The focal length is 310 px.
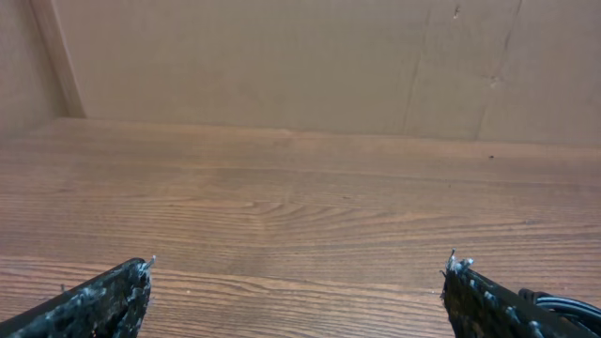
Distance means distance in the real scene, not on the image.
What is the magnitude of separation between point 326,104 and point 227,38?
0.717 feet

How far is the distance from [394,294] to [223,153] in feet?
1.17

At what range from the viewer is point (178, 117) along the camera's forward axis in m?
0.63

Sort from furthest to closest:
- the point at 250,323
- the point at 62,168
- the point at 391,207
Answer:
the point at 62,168
the point at 391,207
the point at 250,323

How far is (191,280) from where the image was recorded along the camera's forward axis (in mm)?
295

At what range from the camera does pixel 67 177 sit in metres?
0.45

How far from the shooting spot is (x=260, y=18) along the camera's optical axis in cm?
53.2

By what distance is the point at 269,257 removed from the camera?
0.32 metres

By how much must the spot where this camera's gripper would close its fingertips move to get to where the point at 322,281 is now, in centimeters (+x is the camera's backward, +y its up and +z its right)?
(-20.4, -7.6, 2.2)

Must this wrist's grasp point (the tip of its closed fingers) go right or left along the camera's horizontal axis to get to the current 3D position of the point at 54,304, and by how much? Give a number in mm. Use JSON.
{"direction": "left", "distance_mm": 51}

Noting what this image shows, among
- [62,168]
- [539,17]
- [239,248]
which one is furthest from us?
[539,17]

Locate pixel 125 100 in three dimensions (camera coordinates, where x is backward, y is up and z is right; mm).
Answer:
(-622, 141, -361)

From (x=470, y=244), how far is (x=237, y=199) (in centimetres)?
29.2

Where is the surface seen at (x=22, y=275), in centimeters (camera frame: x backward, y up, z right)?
(-29.3, -10.3, -27.1)

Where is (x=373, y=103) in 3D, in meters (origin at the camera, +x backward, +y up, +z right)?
(-0.591, 0.127, 0.139)

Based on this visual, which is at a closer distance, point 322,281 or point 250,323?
point 250,323

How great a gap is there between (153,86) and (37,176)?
0.839 feet

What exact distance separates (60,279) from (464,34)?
0.66m

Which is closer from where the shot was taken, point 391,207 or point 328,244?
point 328,244

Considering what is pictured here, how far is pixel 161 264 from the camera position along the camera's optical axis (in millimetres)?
311

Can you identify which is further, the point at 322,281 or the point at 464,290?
the point at 322,281

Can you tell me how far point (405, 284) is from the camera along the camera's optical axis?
0.30 m

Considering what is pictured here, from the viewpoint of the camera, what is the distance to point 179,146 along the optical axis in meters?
0.54

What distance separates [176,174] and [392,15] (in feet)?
1.45

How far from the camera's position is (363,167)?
1.625 ft

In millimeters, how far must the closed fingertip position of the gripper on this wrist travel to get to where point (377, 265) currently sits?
245

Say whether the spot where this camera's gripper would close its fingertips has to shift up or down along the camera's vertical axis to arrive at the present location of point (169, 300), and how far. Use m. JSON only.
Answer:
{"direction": "down", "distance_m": 0.085}
